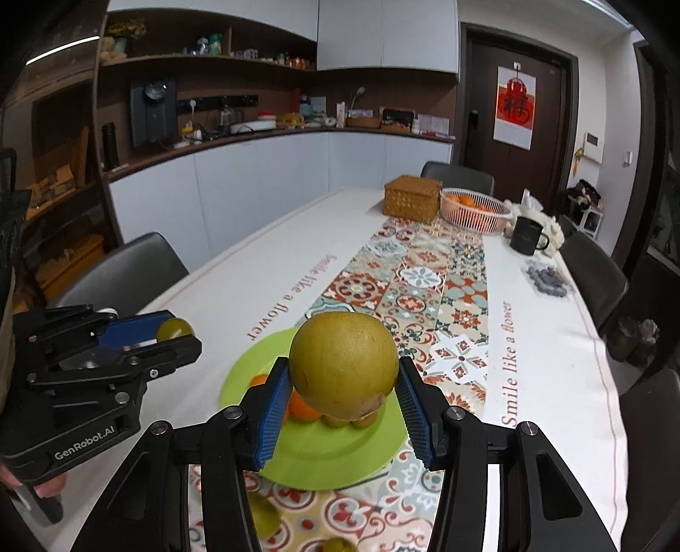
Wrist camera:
Q: Give the depth of the surface at (373, 105) relative to the camera. Report lengths in centimetres.
A: 166.9 centimetres
Q: Looking at this photo, what's the depth of the surface at (251, 280) (centimetres)?
A: 48.8 centimetres
Q: I need to know which is nearer the camera, the surface at (202, 397) or the surface at (467, 200).
A: the surface at (202, 397)
Q: What's farther from the viewpoint: the surface at (297, 69) or the surface at (461, 337)?
A: the surface at (297, 69)
Q: Estimate the distance from the camera to the surface at (262, 157). Report lengths in centimetres.
A: 120.5 centimetres
